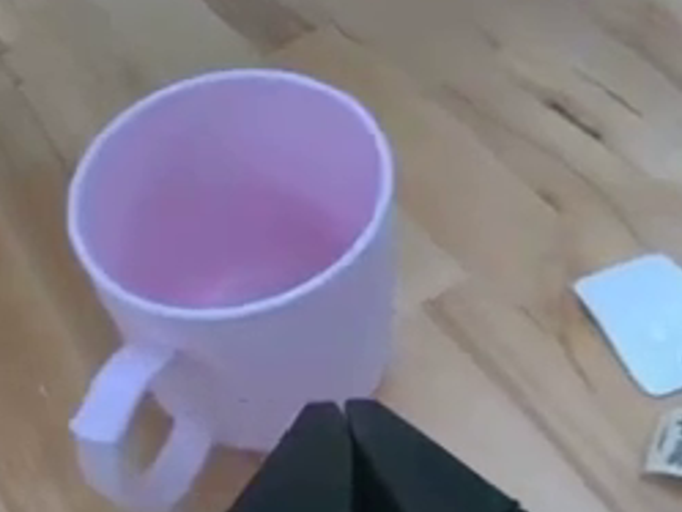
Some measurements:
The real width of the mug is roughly 7.9 centimeters.
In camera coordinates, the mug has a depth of 27.9 centimeters.
